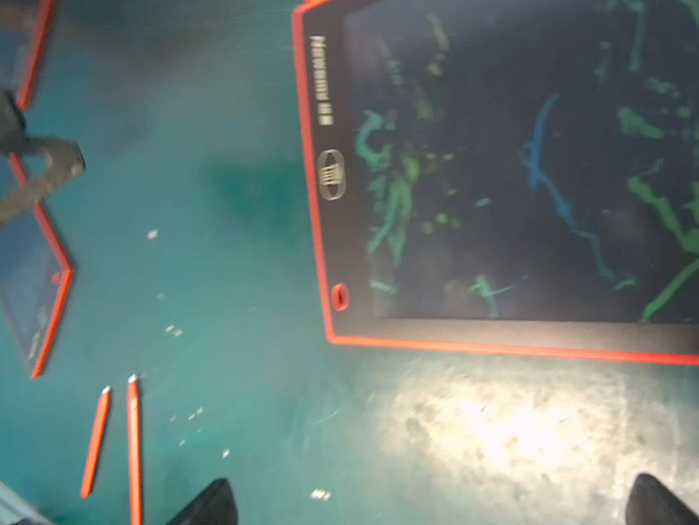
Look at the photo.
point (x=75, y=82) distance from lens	35.1 centimeters
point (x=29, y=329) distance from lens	45.8 centimeters
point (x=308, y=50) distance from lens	20.2 centimeters
